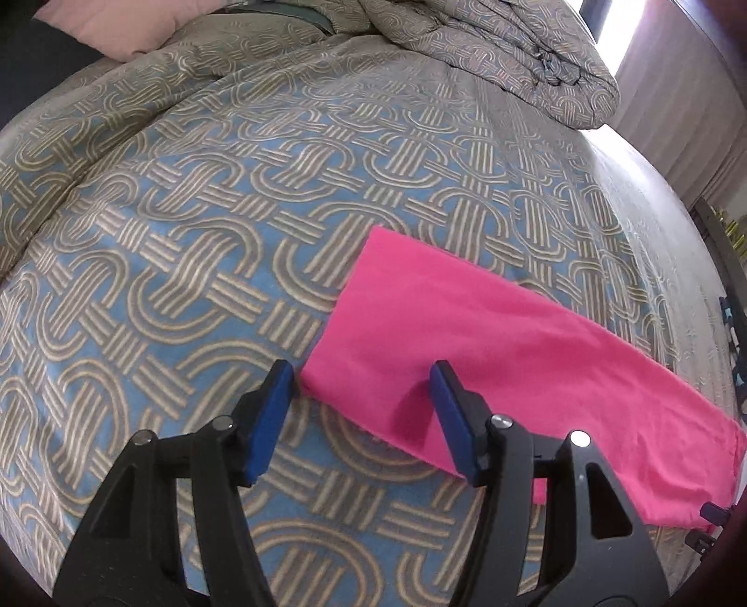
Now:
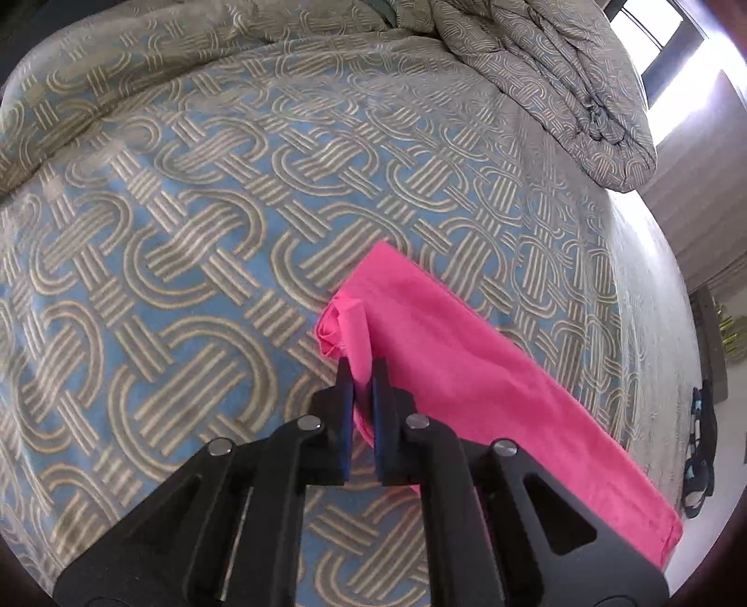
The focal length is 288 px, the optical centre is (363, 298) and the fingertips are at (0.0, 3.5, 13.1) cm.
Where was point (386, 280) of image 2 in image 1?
[392, 263]
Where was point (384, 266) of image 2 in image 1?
[387, 249]
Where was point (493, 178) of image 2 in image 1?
[468, 145]
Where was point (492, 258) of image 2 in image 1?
[489, 217]
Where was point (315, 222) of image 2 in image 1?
[308, 226]
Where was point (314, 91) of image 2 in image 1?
[274, 110]
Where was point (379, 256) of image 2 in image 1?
[379, 242]
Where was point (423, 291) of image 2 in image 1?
[432, 264]
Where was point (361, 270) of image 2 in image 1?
[364, 259]
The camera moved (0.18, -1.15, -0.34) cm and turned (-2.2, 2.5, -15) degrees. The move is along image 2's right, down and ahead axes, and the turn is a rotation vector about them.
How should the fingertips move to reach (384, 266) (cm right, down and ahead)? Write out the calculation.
Match in image 1: (387, 249)
Lens distortion: small
Corrected for the turn = (387, 249) rotated by (2.2, -2.5, 15) degrees = (388, 244)
Parallax in y = 244 - 266 = -22 px
Pixels from centre = 244 - 298 = -54 px
Depth = (focal length × move down - pixels from centre × move ahead) / parallax = (288 × (-1.15) - (-54) × (-0.34)) / (-22) = (-331.2 - 18.36) / (-22) = -349.56 / (-22) = 15.9 cm
Right of the camera = (x - centre x) × depth / focal length = (384 - 363) × 15.9 / 288 = 1.2 cm
Down from the camera = (y - centre y) × depth / focal length = (266 - 298) × 15.9 / 288 = -1.8 cm
From the fingertips = (right, down, depth) - fingertips = (1.2, -1.8, 15.9) - (0.0, 3.5, 13.1) = (1.2, -5.3, 2.8) cm
Between the fingers? no
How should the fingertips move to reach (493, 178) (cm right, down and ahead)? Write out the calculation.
Match in image 1: (468, 145)
Lens distortion: too large to triangulate
Estimated depth ≈ 24.6 cm
Right of the camera ≈ 12.9 cm
Down from the camera ≈ -11.8 cm
From the fingertips = (right, down, depth) - fingertips = (12.9, -11.8, 24.6) - (0.0, 3.5, 13.1) = (12.9, -15.3, 11.5) cm
Between the fingers? no
